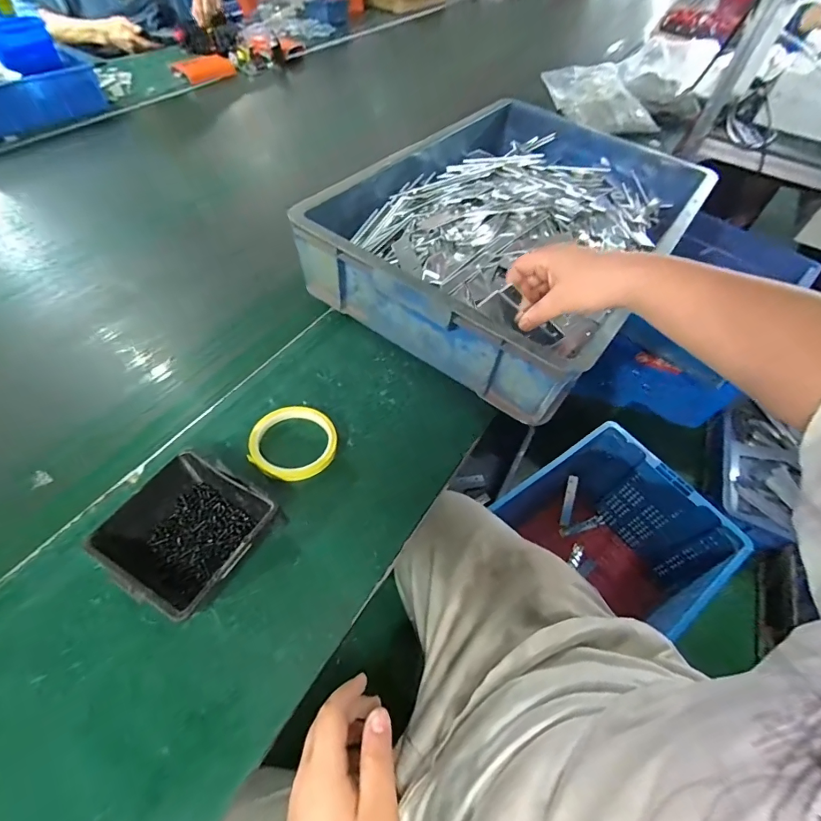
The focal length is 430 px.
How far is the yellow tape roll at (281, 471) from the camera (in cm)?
49.1
